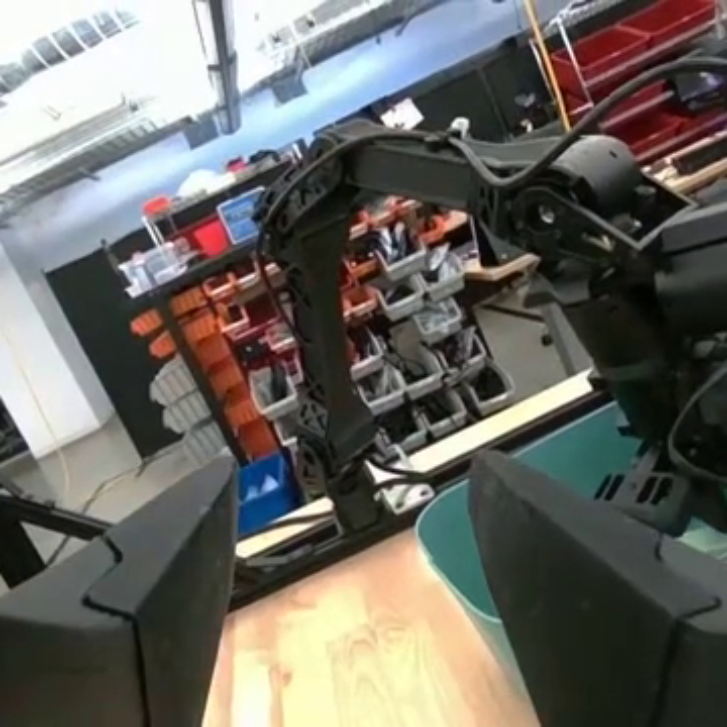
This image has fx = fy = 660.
What's the offset between my fingertips and the bin at (x=489, y=536), per axis of my own frame (centimetres)? Format: JSON Count left and up and forward as positive.
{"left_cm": -1.9, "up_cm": -0.2, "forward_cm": -1.4}
